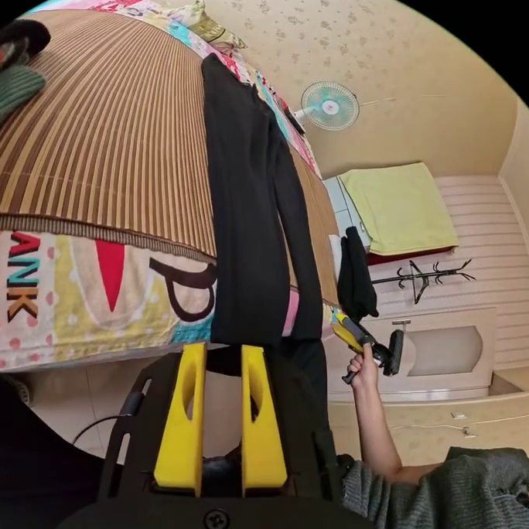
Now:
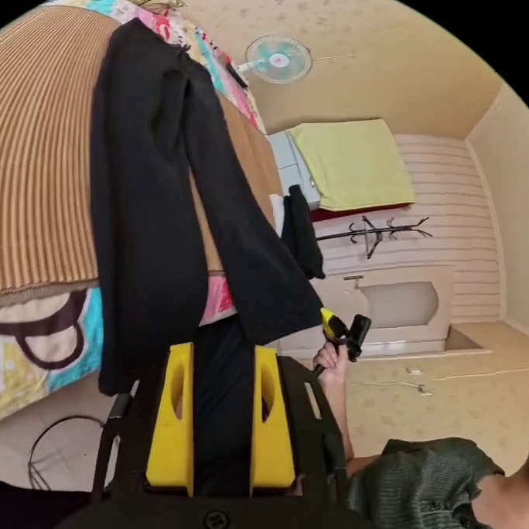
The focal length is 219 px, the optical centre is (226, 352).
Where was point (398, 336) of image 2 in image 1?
[444, 384]
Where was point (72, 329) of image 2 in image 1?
[207, 290]
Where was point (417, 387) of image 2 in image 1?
[461, 429]
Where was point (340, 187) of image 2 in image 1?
[388, 232]
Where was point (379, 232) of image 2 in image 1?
[425, 276]
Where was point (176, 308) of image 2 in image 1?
[273, 306]
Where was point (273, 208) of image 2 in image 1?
[332, 247]
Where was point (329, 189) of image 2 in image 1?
[378, 234]
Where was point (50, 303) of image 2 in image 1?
[195, 264]
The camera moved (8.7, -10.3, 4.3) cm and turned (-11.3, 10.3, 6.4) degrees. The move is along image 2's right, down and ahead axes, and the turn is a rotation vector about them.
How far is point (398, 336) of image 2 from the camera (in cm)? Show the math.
In image 1: (444, 384)
Lens distortion: too large to triangulate
Depth by eye ≈ 214.3 cm
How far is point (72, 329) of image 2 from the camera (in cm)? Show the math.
In image 1: (207, 290)
Lens distortion: too large to triangulate
Depth by eye ≈ 21.2 cm
